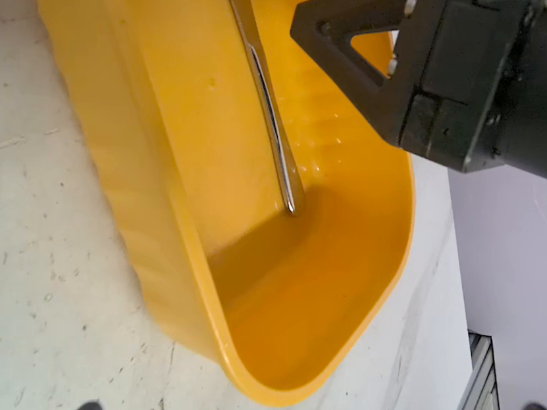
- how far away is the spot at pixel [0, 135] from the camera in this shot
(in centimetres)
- 16 centimetres.
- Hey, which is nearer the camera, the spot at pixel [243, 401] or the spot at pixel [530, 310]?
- The spot at pixel [243, 401].
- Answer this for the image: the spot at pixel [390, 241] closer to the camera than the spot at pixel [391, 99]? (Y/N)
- N.
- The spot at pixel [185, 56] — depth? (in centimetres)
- 21 centimetres.
